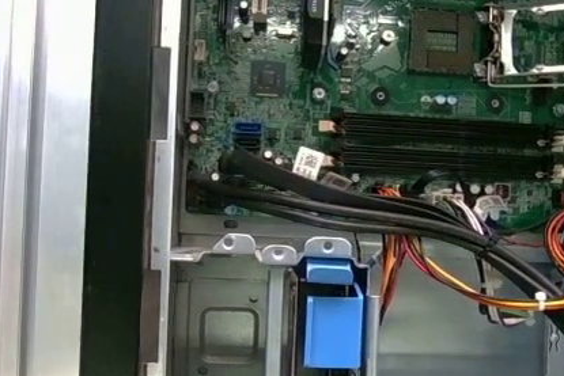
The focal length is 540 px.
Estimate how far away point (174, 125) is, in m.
0.188
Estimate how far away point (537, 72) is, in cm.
33.9
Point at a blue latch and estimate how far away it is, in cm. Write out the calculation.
Position in the image: (335, 319)
Edges: (333, 368), (335, 260)
Apparent span = sqrt((335 - 333)^2 + (368 - 260)^2) = 108 px
Physical span: about 4.1 cm
Distance = focal length * physical span / apparent span = 540 * 4.1 / 108 = 20.5 cm
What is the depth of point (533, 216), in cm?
35.2
